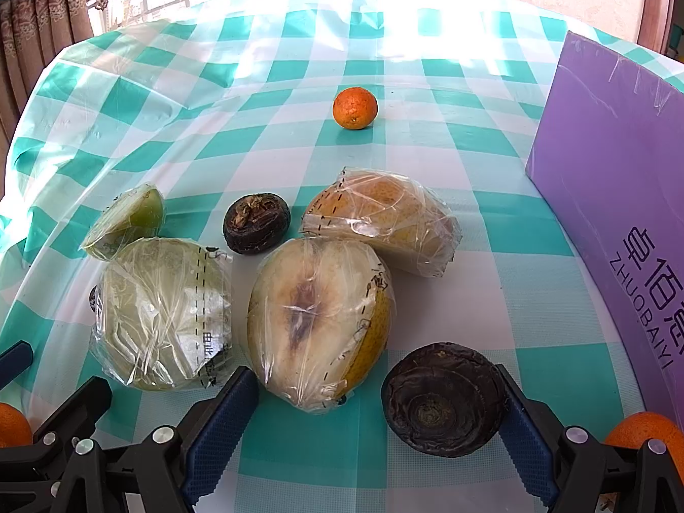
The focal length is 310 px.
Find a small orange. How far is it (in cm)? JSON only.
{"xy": [354, 106], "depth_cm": 21.9}
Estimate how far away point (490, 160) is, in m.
0.22
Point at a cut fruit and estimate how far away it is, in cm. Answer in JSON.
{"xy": [320, 305], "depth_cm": 10.3}
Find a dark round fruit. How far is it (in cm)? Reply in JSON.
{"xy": [444, 399], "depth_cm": 8.8}
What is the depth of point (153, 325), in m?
0.09
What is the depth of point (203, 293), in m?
0.10
